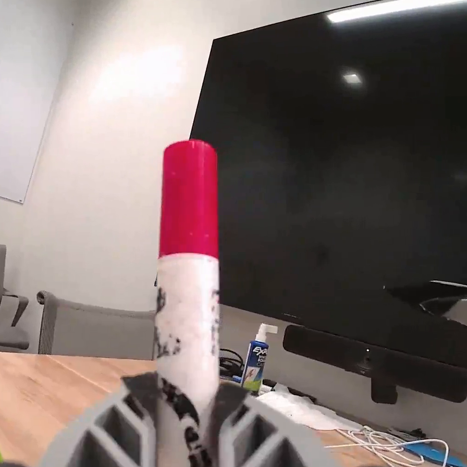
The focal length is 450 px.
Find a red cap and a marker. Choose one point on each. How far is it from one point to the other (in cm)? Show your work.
Red cap: pixel (191, 161), depth ≈ 12.4 cm
Marker: pixel (183, 326), depth ≈ 11.5 cm
Gap in the image plane ≈ 4.5 cm
Depth gap = 12.4 - 11.5 = 0.9 cm
Straight-line distance = √(gap in the image plane² + depth gap²) = √(4.5² + 0.9²) = 4.6 cm
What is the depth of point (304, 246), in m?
1.225
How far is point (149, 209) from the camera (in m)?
1.900
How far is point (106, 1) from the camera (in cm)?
252.1
